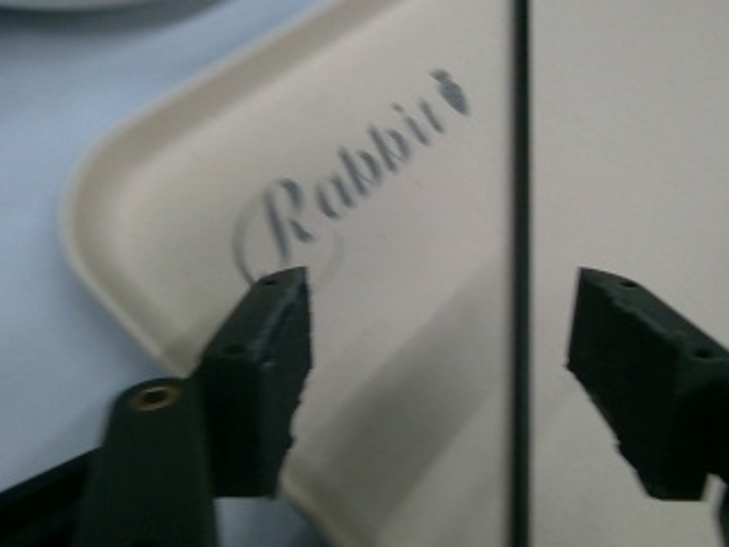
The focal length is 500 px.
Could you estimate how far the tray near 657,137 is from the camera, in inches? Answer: 7.0 in
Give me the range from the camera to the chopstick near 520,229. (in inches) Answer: 6.2 in
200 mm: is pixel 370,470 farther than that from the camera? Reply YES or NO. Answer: NO
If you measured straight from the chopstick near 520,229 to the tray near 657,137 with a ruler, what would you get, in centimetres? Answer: 7.4 cm
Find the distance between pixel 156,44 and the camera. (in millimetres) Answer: 172 mm
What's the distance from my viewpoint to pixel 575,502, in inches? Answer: 4.9 in
